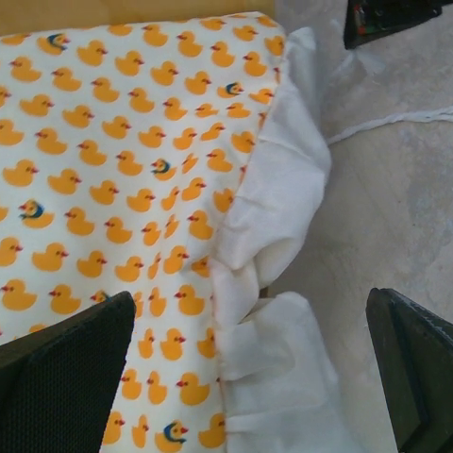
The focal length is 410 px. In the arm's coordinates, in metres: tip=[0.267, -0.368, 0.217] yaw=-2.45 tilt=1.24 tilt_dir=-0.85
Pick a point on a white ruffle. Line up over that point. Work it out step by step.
White ruffle: at (276, 370)
Spot straight below the gripper: (275, 330)
Error right in the image ≈ 0.001 m
Error up in the image ≈ -0.021 m
Image right, in the arm's axes = (cos(yaw), sin(yaw)) = (cos(-2.45), sin(-2.45)) = (-0.770, -0.638)
Image up, in the arm's axes = (-sin(yaw), cos(yaw)) = (0.638, -0.770)
Move = error right × image right + error up × image up = 0.001 × (-0.770, -0.638) + (-0.021) × (0.638, -0.770) = (-0.014, 0.016) m
Goal = tip + move = (0.267, -0.368) + (-0.014, 0.016) = (0.253, -0.352) m
Distance to move = √((-0.014)² + 0.016²) = 0.021 m
Lined up already (within 0.02 m)? 0.021 ≥ 0.02, so no
